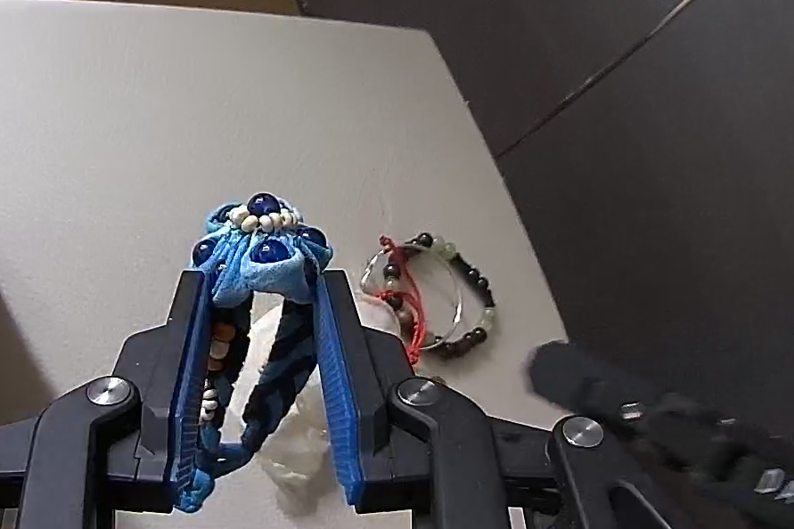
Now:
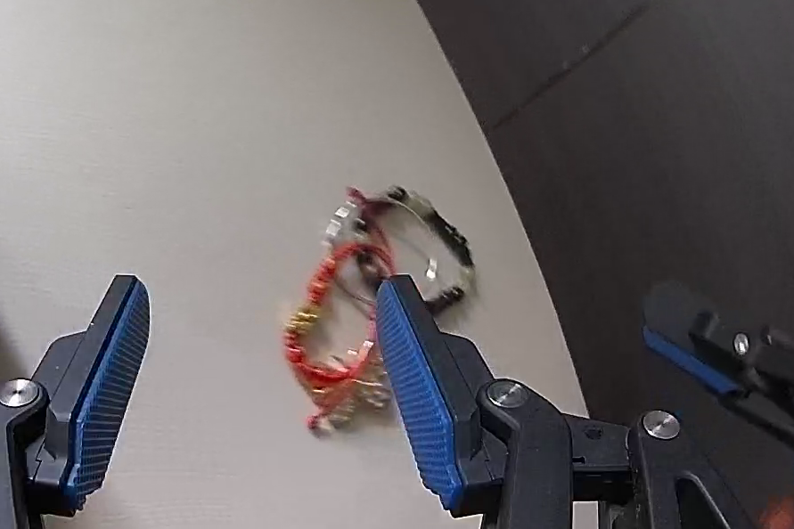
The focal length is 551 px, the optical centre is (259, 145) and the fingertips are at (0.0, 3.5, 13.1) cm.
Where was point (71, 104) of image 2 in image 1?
[101, 154]
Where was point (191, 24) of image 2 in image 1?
[216, 69]
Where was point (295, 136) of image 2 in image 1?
[324, 184]
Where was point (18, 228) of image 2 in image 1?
[53, 282]
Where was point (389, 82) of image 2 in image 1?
[411, 126]
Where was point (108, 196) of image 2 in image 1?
[141, 249]
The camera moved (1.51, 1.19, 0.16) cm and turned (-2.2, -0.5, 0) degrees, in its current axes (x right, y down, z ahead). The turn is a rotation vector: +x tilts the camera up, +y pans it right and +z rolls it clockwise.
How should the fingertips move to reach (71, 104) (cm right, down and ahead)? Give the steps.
Match in image 1: (101, 154)
Lens distortion: too large to triangulate
Depth ≈ 21.2 cm
Right of the camera ≈ -7.5 cm
Down from the camera ≈ -1.7 cm
From the fingertips = (right, down, depth) - fingertips = (-7.5, -1.7, 21.2) - (0.0, 3.5, 13.1) = (-7.5, -5.2, 8.1) cm
Is that point where the fingertips would close? no
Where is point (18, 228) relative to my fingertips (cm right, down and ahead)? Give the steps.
Match in image 1: (53, 282)
Lens distortion: too large to triangulate
Depth ≈ 17.9 cm
Right of the camera ≈ -8.5 cm
Down from the camera ≈ 2.9 cm
From the fingertips = (right, down, depth) - fingertips = (-8.5, 2.9, 17.9) - (0.0, 3.5, 13.1) = (-8.5, -0.6, 4.8) cm
Is that point where the fingertips would close? no
